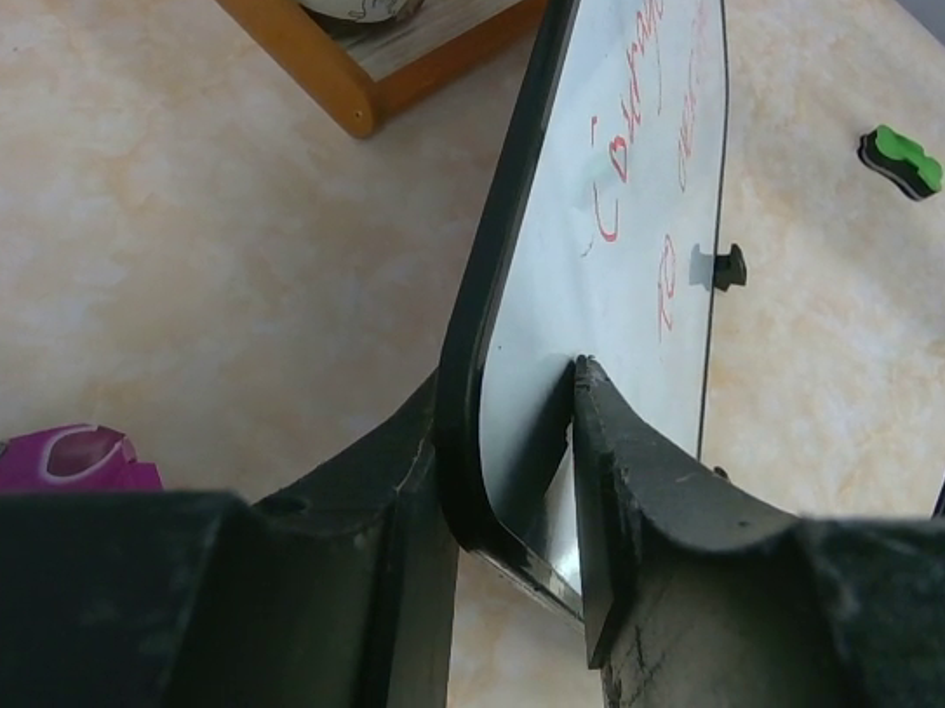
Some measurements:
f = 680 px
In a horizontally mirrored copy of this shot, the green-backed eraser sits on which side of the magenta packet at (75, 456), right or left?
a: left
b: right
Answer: a
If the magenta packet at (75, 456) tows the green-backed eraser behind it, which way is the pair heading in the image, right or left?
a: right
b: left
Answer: b
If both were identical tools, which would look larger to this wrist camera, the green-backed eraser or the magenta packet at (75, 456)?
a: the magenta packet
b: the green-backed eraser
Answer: a
